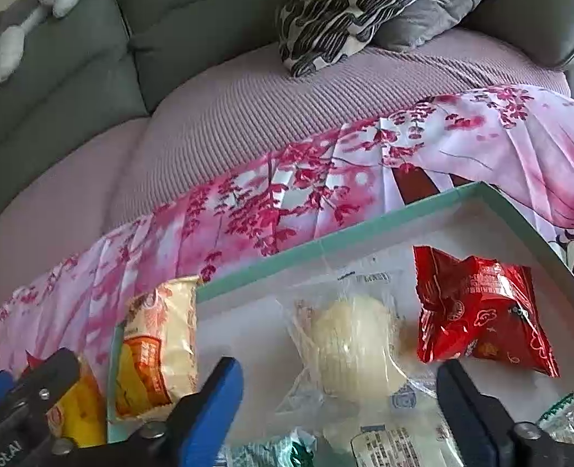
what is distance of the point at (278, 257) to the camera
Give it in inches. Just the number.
8.6
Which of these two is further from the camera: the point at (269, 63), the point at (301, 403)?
point at (269, 63)
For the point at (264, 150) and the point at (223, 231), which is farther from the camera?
point at (264, 150)
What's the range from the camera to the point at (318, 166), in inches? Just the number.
12.7
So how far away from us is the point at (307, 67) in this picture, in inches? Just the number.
18.2
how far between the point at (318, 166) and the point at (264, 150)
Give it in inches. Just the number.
3.5
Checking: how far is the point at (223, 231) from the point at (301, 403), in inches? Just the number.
6.8
